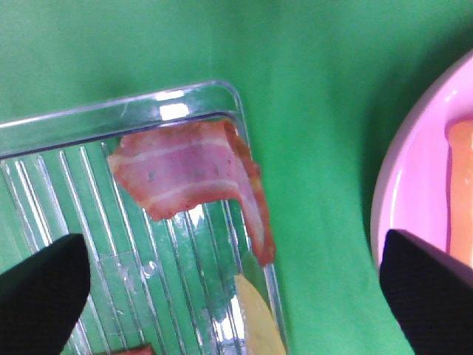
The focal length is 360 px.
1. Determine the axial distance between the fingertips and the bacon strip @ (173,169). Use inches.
About 2.9 inches
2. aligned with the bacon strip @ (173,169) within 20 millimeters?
No
